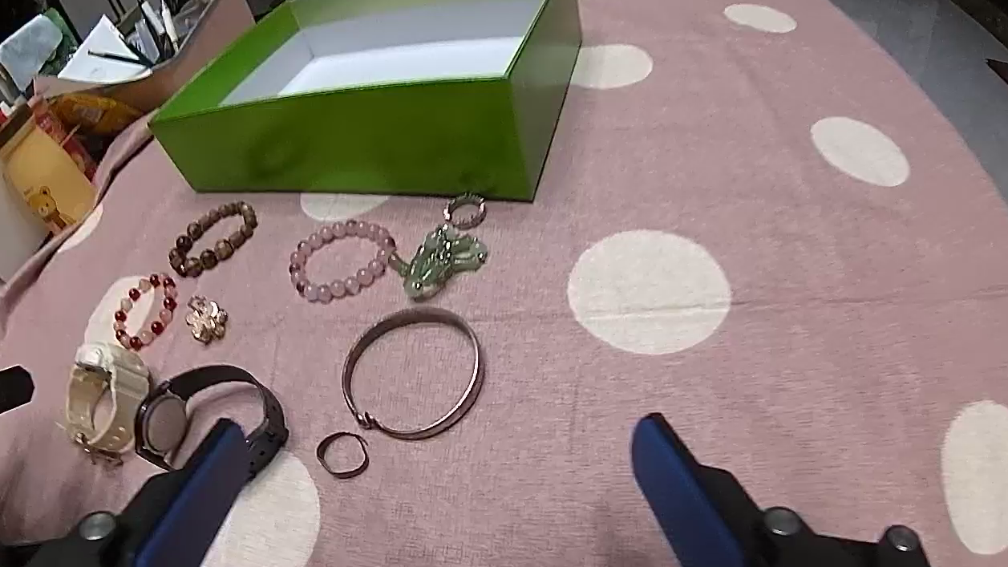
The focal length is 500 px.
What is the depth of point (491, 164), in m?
0.24
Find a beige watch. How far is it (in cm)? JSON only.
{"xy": [103, 369], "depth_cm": 21.2}
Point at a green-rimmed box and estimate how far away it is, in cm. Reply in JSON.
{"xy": [344, 64], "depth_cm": 42.9}
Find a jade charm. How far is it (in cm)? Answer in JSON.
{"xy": [447, 253], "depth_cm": 23.3}
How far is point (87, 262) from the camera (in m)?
0.35
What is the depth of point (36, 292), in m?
0.35
